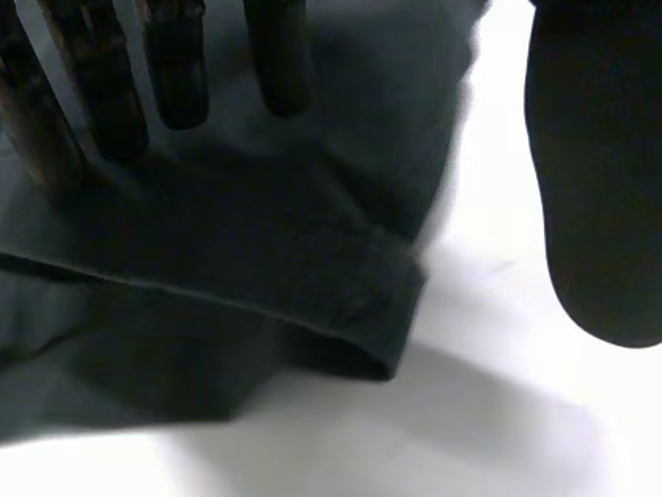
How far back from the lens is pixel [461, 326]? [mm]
244
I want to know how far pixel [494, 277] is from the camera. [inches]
10.1
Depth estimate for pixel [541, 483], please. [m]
0.204
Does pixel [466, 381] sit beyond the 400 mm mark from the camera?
no
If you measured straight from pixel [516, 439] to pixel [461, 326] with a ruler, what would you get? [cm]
4.8
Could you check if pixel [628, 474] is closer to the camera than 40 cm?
yes
